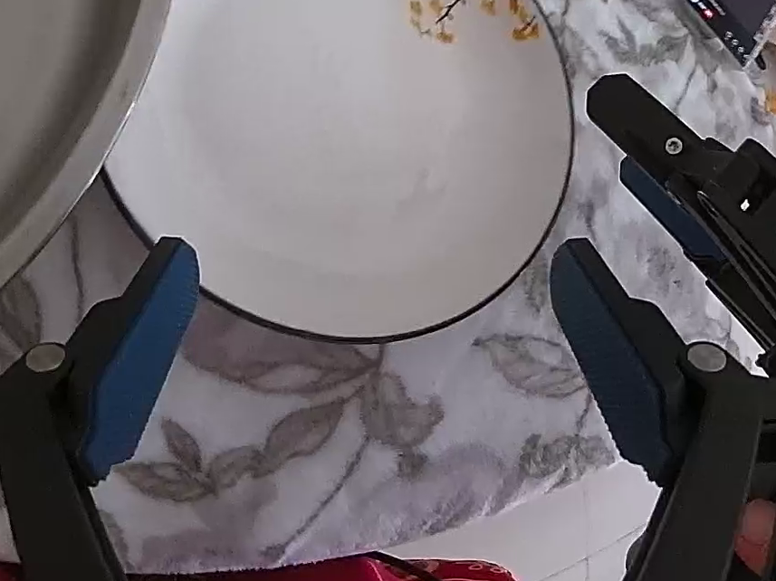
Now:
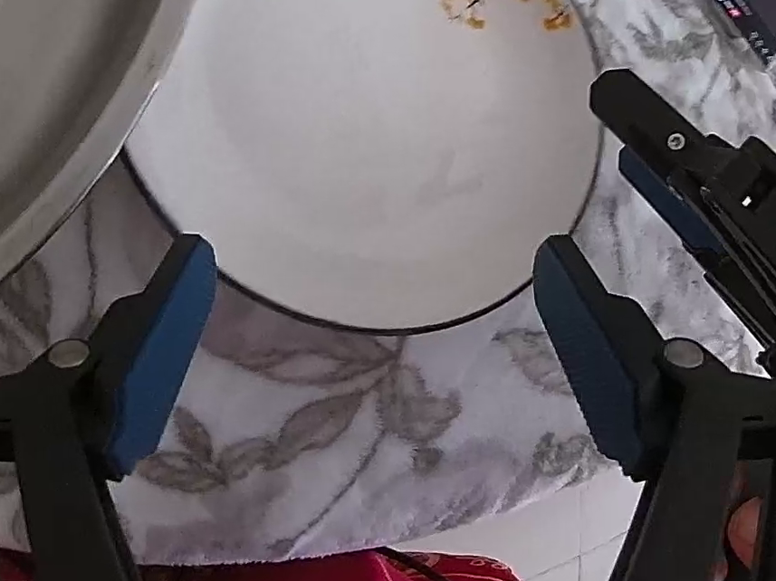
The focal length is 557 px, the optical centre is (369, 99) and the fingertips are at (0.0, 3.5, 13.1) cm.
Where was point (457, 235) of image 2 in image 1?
[433, 245]
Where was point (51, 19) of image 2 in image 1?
[32, 49]
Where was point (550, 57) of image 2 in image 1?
[520, 67]
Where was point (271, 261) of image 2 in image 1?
[252, 276]
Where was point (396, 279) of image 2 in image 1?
[374, 289]
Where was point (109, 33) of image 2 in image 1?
[86, 62]
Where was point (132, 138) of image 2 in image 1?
[110, 161]
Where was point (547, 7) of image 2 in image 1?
[515, 19]
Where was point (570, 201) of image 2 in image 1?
[543, 207]
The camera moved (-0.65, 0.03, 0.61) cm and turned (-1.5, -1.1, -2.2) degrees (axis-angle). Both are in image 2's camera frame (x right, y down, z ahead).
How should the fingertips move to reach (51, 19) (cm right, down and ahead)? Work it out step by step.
Match in image 1: (32, 49)
Lens distortion: too large to triangulate
Estimated depth ~ 14.5 cm
Right of the camera ~ -9.5 cm
Down from the camera ~ -2.4 cm
From the fingertips = (right, down, depth) - fingertips = (-9.5, -2.4, 14.5) - (0.0, 3.5, 13.1) = (-9.5, -5.9, 1.4) cm
If I closed now, would that point be between the fingertips? no
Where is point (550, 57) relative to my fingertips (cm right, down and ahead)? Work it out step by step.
Match in image 1: (520, 67)
Lens distortion: too large to triangulate
Estimated depth ~ 22.2 cm
Right of the camera ~ 7.5 cm
Down from the camera ~ -1.7 cm
From the fingertips = (right, down, depth) - fingertips = (7.5, -1.7, 22.2) - (0.0, 3.5, 13.1) = (7.5, -5.2, 9.1) cm
If I closed now, would that point be between the fingertips? no
